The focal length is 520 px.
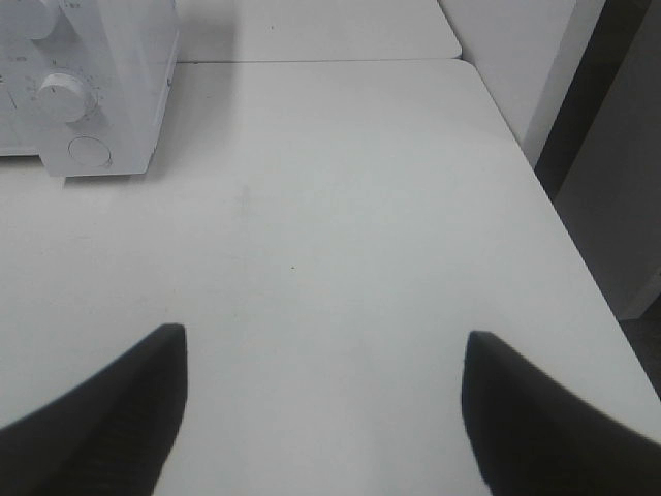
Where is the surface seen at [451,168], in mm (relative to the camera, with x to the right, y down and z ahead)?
(125, -63, 537)

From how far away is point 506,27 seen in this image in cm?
59.6

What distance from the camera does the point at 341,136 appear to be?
1.867 ft

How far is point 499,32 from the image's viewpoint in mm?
614

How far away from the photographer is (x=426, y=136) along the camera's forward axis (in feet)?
1.884

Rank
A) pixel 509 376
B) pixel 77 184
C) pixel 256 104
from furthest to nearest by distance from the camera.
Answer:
pixel 256 104, pixel 77 184, pixel 509 376

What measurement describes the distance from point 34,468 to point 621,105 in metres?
1.314

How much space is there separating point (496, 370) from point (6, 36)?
16.77 inches

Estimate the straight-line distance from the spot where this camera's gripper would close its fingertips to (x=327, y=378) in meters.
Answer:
0.260

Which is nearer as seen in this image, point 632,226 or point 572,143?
point 632,226

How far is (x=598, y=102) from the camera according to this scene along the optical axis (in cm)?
128.3

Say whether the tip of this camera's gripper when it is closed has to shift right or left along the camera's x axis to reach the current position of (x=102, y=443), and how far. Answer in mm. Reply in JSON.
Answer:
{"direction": "left", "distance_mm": 32}

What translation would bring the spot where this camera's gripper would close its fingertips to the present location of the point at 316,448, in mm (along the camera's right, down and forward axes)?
(-9, 110, 215)

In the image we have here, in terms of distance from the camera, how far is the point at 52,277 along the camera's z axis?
0.426 m

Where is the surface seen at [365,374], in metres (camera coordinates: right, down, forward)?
(0.025, 0.104, 0.372)

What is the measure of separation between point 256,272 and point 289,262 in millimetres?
29

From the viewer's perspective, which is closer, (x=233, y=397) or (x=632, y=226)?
(x=233, y=397)

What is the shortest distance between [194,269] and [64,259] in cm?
11.0

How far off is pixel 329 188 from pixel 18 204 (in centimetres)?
29.0

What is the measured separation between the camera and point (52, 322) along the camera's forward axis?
39.6 centimetres

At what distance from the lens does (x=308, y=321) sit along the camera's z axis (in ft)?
1.316

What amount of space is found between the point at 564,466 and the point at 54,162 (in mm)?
497

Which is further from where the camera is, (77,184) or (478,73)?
(478,73)

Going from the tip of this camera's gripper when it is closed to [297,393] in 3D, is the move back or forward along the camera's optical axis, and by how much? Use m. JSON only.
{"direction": "forward", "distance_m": 0.241}

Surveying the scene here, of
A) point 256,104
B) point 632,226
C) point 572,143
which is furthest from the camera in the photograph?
point 572,143

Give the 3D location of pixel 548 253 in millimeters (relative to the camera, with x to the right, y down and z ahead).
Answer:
(193, 21, 460)

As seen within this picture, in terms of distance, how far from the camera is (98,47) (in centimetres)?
40.1
